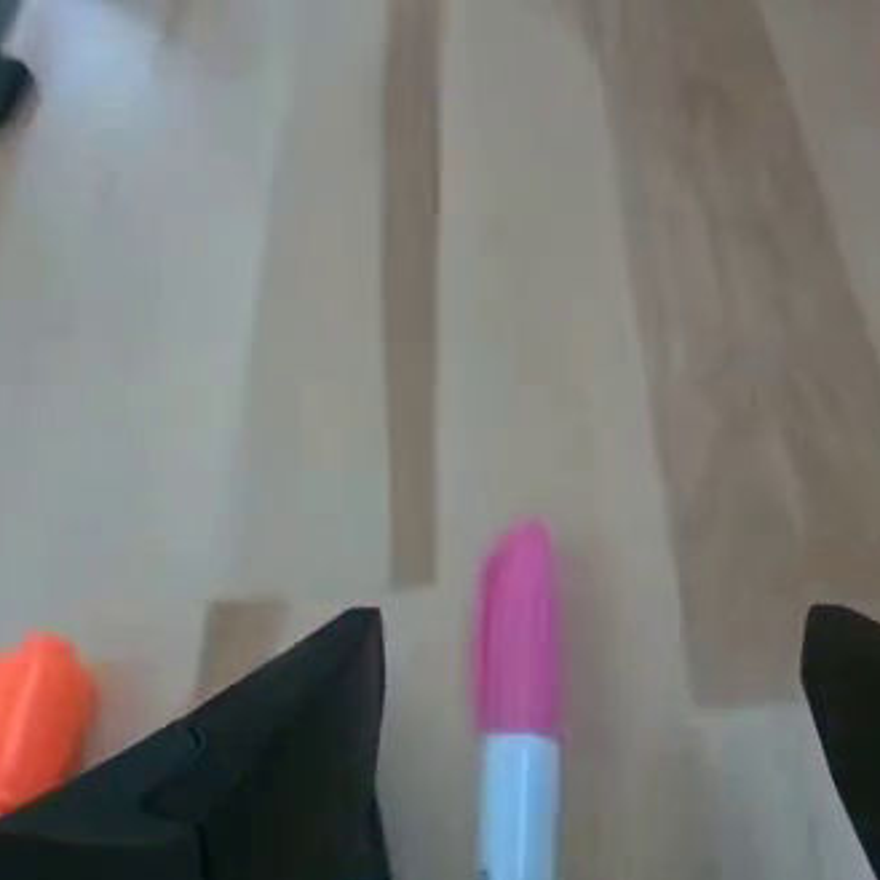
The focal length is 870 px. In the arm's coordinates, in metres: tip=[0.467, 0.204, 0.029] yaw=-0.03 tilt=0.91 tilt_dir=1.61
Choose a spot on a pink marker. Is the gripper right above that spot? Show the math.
Pink marker: pixel (514, 629)
Going straight down, the gripper lands at: (595, 727)
Error right in the image ≈ -0.012 m
Error up in the image ≈ 0.014 m
Image right, in the arm's axes = (cos(yaw), sin(yaw)) = (cos(-0.03), sin(-0.03)) = (1.000, -0.030)
Image up, in the arm's axes = (-sin(yaw), cos(yaw)) = (0.030, 1.000)
Move = error right * image right + error up * image up = -0.012 * (1.000, -0.030) + 0.014 * (0.030, 1.000) = (-0.012, 0.014) m
Goal = tip + move = (0.467, 0.204) + (-0.012, 0.014) = (0.455, 0.218) m
Distance to move = sqrt((-0.012)^2 + 0.014^2) = 0.018 m
Lined up (within 0.02 m)? 0.018 < 0.02, so yes
